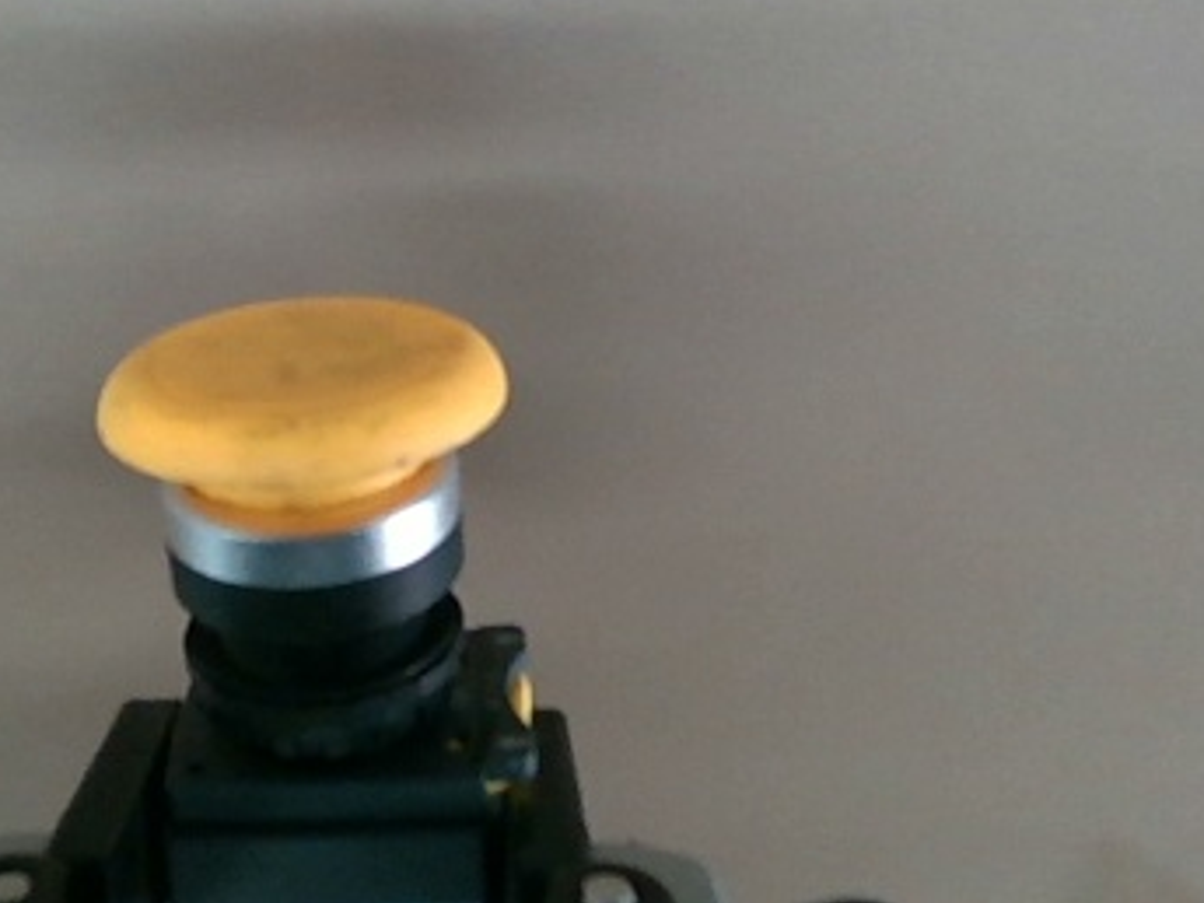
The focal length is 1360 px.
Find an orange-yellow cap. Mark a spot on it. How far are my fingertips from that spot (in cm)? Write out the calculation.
Where the fingertips would meet: pixel (350, 789), depth ≈ 16.4 cm
Orange-yellow cap: pixel (295, 411), depth ≈ 12.8 cm
Ahead = object depth - fingertip depth = 12.8 - 16.4 = -3.6 cm
Right of the fingertips ≈ -0.3 cm
Down from the fingertips ≈ -4.9 cm
Straight-line distance = sqrt(ahead^2 + right^2 + down^2) = sqrt((-3.6)^2 + (-0.3)^2 + (-4.9)^2) = 6.1 cm
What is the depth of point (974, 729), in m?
0.381
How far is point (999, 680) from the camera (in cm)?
37.7
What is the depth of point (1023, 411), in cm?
35.7
